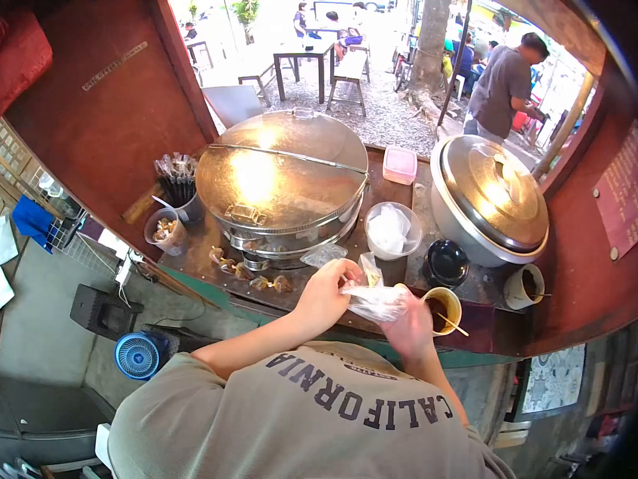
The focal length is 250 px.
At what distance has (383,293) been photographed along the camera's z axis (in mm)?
376

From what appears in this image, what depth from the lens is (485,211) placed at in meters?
0.472

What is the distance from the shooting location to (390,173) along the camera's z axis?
729mm

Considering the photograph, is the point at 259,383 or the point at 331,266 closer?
the point at 259,383

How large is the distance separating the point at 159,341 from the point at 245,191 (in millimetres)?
868

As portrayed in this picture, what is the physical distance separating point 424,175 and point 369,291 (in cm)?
56.5

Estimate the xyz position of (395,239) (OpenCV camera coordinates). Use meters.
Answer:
(0.200, -0.002, 0.617)

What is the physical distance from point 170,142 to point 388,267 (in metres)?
0.725

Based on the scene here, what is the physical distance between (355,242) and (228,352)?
43.3 centimetres

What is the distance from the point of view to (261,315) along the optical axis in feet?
1.994

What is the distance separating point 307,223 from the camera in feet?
1.503

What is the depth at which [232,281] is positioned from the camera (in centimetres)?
60.7

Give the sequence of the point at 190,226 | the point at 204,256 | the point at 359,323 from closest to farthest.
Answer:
the point at 359,323 → the point at 204,256 → the point at 190,226

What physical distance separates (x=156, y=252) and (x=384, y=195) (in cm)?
71.2

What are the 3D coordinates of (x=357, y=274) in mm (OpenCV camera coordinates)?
(63, 55, 391)

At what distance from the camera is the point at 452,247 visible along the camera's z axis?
56.1 cm

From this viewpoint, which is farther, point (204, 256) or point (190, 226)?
point (190, 226)

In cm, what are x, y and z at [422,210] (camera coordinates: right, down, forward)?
(31.1, -8.9, 69.1)

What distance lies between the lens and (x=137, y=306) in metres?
1.480

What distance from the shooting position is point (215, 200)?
47.9cm

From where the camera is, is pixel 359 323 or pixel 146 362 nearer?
pixel 359 323

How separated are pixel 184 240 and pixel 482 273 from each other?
2.880 ft

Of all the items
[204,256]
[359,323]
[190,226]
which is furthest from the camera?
[190,226]
